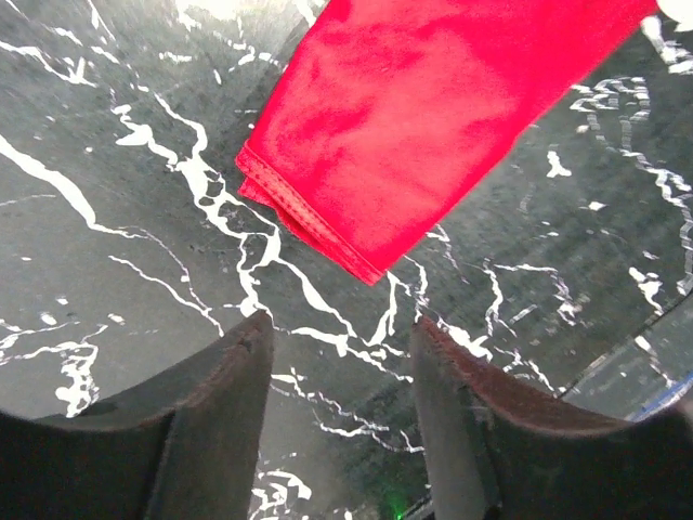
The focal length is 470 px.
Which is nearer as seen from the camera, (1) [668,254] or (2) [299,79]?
(2) [299,79]

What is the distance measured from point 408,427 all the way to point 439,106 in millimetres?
190

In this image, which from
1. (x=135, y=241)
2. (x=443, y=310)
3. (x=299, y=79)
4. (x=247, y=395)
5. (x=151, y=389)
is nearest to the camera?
(x=151, y=389)

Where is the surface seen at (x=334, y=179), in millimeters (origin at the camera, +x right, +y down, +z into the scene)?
(-5, -31, 181)

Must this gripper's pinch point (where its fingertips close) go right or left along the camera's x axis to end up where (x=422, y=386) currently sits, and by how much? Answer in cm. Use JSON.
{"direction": "right", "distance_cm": 2.2}

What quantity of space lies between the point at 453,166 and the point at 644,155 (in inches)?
4.46

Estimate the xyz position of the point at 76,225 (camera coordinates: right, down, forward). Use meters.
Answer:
(-0.111, -0.014, 0.192)

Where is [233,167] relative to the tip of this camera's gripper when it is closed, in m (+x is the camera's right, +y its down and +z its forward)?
(-0.044, -0.057, 0.045)

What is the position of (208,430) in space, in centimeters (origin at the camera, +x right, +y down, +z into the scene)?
(-2.3, 2.9, 7.9)

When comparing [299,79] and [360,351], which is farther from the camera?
[360,351]

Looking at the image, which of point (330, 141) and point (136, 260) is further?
point (136, 260)

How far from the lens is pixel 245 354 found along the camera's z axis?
4.18 inches

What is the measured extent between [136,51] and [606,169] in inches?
8.49

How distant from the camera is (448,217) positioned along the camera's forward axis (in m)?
0.224

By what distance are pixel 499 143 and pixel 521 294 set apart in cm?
9.7

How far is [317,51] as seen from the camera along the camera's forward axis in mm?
168

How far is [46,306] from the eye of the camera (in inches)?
8.04

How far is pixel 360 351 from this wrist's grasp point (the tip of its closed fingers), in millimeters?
105

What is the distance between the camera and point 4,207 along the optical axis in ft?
0.602

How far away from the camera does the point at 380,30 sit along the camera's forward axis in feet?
0.545

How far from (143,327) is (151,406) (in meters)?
0.158

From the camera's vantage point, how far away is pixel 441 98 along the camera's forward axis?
17.7 cm

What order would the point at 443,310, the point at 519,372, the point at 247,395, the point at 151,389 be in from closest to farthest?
the point at 151,389
the point at 247,395
the point at 443,310
the point at 519,372

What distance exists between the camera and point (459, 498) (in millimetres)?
82

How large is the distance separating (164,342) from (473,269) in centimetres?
15.8

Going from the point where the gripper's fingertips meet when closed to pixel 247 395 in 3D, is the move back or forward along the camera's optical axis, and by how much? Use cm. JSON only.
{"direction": "back", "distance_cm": 4.0}

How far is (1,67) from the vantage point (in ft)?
0.535
